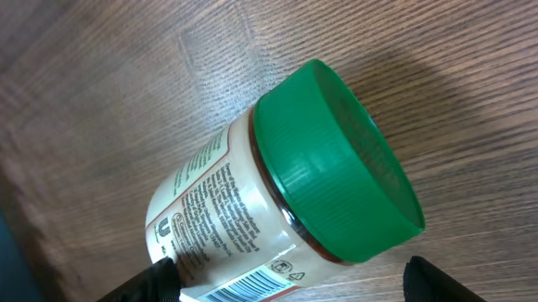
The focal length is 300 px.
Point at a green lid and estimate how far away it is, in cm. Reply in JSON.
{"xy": [331, 162], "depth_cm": 7.2}
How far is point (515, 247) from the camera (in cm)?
12.6
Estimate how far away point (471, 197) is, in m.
0.13
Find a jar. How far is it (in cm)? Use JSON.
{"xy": [288, 202], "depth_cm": 7.7}
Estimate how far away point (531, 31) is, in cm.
10.7
